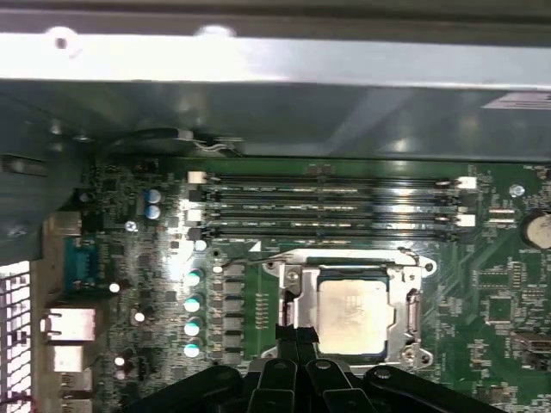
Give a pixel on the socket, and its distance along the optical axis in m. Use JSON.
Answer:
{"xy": [413, 297], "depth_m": 0.200}

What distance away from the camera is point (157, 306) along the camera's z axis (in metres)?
0.204

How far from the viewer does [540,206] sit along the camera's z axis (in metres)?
0.206

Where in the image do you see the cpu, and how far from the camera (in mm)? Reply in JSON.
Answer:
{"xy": [352, 317], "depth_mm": 198}

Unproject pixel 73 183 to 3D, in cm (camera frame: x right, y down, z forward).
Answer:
(-9.1, -1.2, 15.3)

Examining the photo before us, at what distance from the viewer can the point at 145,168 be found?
202 mm

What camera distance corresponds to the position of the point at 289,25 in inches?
2.02

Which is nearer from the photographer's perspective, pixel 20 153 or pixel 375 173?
pixel 20 153

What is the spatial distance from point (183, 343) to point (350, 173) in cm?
14.3

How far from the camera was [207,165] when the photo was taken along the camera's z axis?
20.2 centimetres

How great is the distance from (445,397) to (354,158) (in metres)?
0.129

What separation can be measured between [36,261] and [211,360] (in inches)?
4.33

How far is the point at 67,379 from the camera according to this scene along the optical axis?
18.8cm

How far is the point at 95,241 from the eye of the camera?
202 mm

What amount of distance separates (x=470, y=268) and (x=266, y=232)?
12.7cm

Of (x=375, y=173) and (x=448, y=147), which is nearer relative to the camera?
(x=448, y=147)

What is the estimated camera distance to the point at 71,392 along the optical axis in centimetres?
18.9

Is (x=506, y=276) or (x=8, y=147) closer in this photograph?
(x=8, y=147)

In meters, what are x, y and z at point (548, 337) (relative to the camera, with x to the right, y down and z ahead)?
(0.164, 0.076, 0.202)
